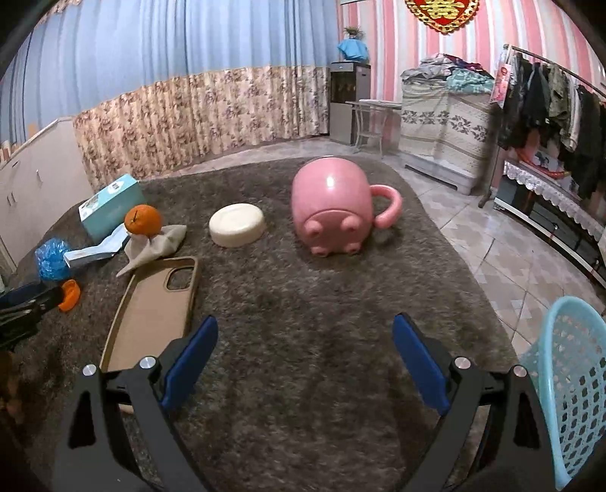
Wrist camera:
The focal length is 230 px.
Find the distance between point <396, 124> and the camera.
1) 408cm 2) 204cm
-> 2
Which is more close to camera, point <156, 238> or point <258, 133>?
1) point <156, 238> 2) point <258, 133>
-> 1
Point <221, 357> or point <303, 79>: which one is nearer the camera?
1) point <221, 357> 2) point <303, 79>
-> 1
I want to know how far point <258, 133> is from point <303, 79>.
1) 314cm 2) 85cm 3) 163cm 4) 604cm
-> 2
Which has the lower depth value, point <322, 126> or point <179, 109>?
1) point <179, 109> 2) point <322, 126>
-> 1
